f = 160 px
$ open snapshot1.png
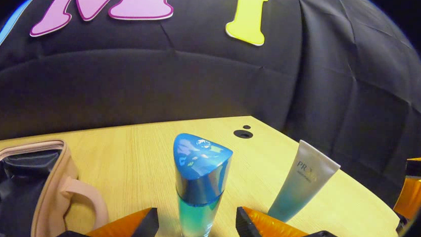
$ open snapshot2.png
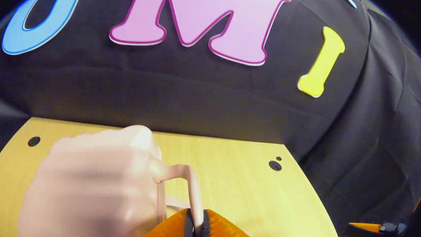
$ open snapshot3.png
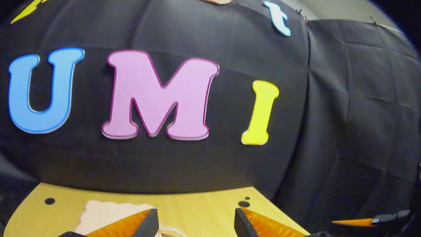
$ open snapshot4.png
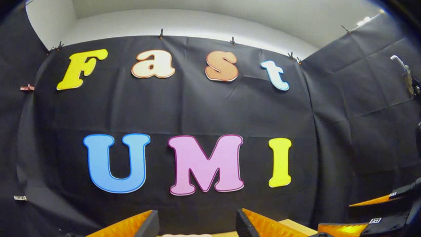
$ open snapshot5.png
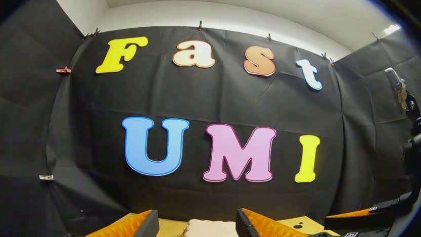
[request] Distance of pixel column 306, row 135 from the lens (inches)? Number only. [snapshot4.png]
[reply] 35.0
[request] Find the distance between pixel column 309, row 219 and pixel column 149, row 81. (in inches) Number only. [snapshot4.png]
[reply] 54.3
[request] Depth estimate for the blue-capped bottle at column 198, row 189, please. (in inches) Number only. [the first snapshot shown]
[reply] 3.0
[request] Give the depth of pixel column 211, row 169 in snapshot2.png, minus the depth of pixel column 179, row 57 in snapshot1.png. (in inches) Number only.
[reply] 3.6
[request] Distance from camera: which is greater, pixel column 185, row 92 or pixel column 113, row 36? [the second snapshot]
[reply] pixel column 185, row 92
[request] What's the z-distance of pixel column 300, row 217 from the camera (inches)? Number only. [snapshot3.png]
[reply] 26.2
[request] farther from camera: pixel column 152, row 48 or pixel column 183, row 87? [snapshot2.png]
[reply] pixel column 183, row 87
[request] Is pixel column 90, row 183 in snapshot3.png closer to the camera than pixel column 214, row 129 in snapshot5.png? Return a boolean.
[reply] true
